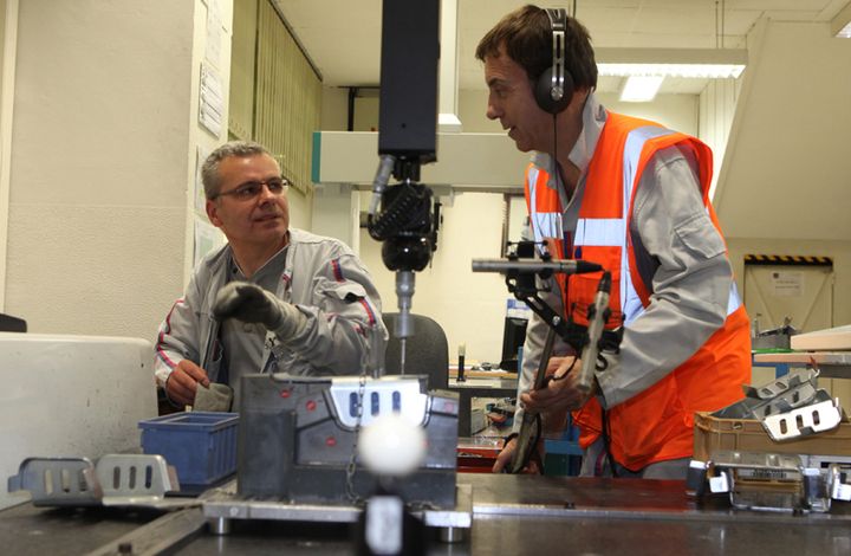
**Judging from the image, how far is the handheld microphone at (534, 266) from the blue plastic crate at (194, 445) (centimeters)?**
Around 67.6 cm.

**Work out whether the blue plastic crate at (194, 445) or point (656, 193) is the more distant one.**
Point (656, 193).

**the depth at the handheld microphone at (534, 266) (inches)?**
Around 84.9 in.

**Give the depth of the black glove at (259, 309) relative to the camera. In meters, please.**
Around 2.148 m.

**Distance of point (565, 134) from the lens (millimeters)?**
Around 3038 mm.

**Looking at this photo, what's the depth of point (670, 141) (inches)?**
Around 111.1 in.

